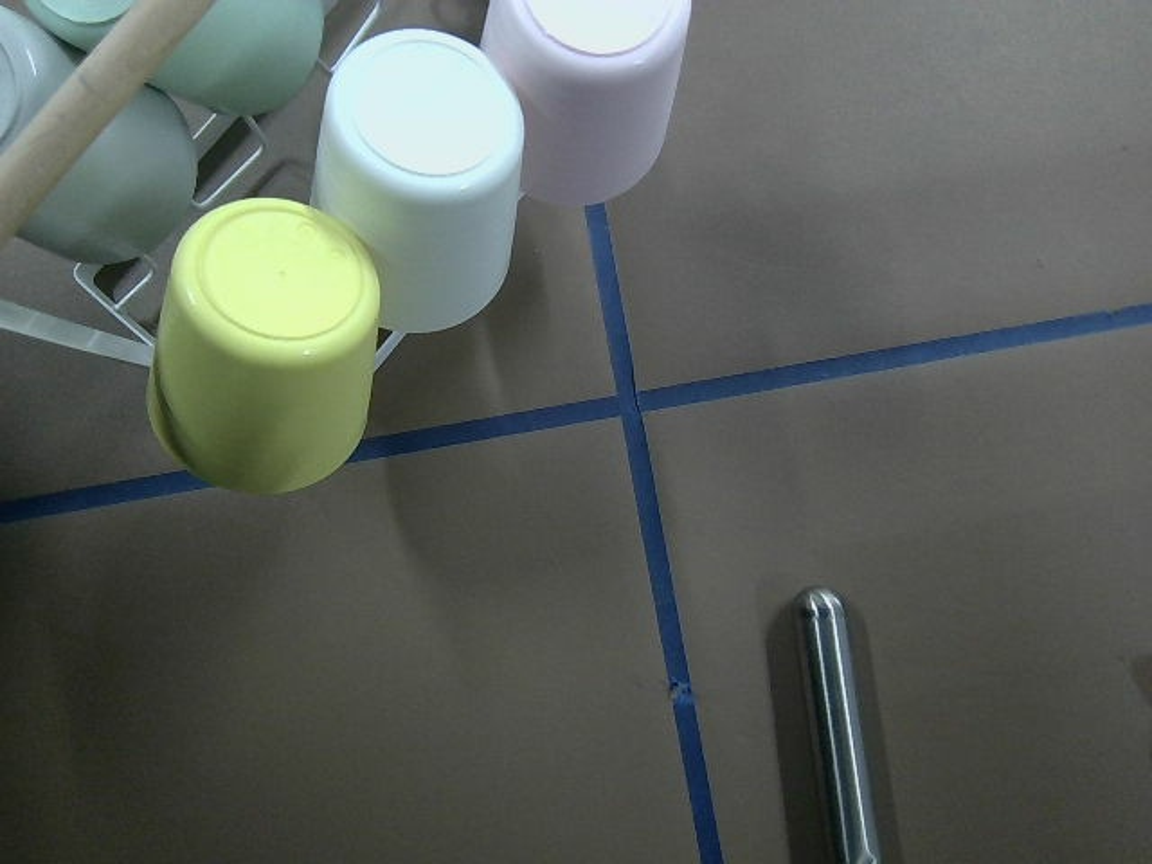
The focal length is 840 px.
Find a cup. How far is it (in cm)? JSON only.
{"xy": [265, 341], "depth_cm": 23.0}
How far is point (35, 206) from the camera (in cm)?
22.4
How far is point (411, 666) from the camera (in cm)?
38.0
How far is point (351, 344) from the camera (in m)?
0.243
